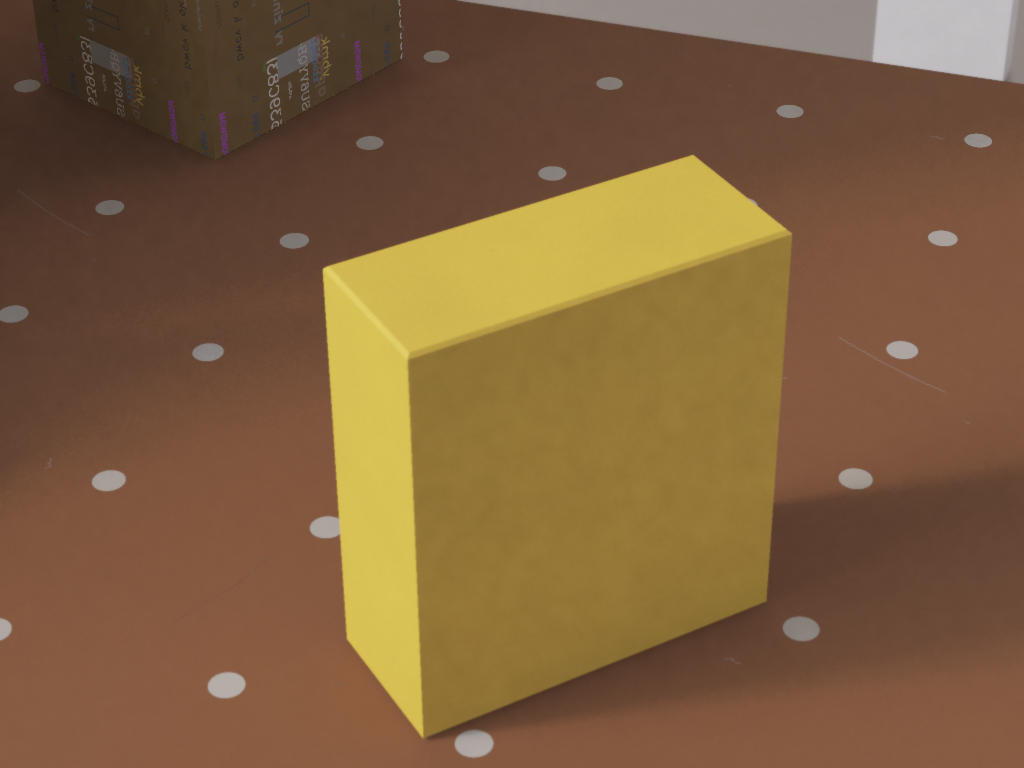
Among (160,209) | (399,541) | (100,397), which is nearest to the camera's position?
(399,541)

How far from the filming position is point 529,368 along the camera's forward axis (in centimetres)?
43.2

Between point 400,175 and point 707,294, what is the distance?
0.708 ft

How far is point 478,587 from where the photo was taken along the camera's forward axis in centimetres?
45.5

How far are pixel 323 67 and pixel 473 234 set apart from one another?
238mm

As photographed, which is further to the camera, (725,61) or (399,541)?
(725,61)

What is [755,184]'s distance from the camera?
2.102 feet

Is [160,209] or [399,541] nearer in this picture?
[399,541]

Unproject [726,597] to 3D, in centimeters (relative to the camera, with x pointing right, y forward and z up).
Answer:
(4.5, 49.4, -4.4)

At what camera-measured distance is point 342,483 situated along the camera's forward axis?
466mm

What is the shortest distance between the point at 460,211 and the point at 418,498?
0.21 meters

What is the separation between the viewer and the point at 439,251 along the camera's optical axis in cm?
44.3

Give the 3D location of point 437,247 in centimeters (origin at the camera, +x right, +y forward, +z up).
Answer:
(-1.4, 44.4, 2.5)

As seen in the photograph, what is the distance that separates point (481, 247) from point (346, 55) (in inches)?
9.78

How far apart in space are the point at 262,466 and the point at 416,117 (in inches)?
6.43

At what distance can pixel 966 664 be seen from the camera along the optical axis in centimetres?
48.6

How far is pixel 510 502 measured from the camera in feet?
1.47

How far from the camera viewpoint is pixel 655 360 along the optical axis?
1.466 feet

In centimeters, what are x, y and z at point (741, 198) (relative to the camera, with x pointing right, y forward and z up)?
(4.4, 45.7, 3.6)

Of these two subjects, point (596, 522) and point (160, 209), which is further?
point (160, 209)

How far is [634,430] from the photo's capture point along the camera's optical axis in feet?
1.49

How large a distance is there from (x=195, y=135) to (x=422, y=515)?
0.24m

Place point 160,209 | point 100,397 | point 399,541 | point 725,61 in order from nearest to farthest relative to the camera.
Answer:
point 399,541
point 100,397
point 160,209
point 725,61
